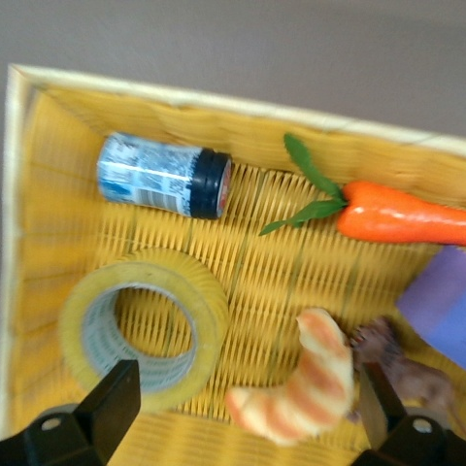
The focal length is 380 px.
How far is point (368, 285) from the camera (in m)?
0.301
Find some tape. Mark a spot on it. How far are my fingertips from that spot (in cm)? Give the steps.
Where the fingertips would meet: pixel (253, 371), depth ≈ 16.4 cm
Tape: pixel (93, 342), depth ≈ 27.3 cm
Ahead = object depth - fingertip depth = 27.3 - 16.4 = 10.9 cm
Right of the fingertips ≈ -12.4 cm
Down from the fingertips ≈ 1.9 cm
Distance = √(ahead² + right² + down²) = √(10.9² + (-12.4)² + 1.9²) = 16.6 cm
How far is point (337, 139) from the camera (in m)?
0.226
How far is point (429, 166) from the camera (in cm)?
23.6
